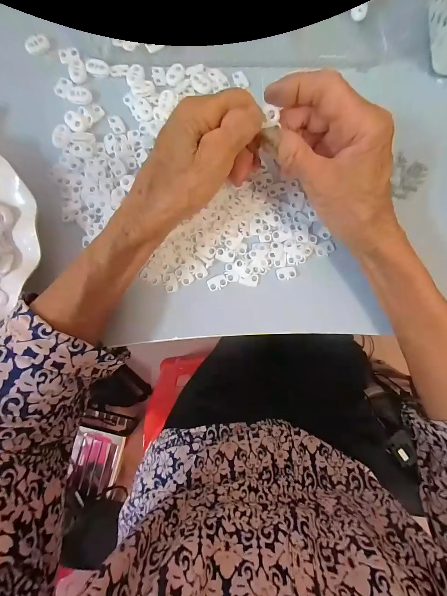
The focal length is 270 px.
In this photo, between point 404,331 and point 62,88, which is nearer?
point 404,331

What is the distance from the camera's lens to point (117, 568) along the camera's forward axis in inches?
7.32

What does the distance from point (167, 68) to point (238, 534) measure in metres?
0.429

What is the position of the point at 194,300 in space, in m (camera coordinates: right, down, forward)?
(-0.027, 0.002, 0.254)

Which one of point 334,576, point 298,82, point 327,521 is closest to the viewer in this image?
point 298,82

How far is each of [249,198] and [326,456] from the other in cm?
30.8

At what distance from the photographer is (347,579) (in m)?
0.200

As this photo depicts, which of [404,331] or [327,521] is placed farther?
[327,521]

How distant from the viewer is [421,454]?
27.1 cm

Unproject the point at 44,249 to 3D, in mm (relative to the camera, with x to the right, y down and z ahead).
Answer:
(-153, -42, 233)

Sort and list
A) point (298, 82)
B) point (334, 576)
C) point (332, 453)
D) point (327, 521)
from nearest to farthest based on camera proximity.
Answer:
point (298, 82) → point (334, 576) → point (327, 521) → point (332, 453)

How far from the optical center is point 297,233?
261 mm

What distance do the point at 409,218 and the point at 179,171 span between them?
23.4cm

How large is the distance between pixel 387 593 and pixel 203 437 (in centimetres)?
21.4

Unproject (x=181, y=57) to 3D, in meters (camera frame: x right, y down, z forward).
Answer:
(-0.041, -0.237, 0.268)

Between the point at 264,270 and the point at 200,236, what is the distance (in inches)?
2.69

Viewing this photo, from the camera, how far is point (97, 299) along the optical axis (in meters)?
0.198

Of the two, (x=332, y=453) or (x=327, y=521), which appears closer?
(x=327, y=521)

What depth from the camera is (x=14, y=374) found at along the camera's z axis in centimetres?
18.9

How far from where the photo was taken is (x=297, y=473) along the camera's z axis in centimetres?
31.2

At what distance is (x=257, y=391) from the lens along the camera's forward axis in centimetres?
41.5

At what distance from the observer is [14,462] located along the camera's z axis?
191mm

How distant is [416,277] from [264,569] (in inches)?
9.38
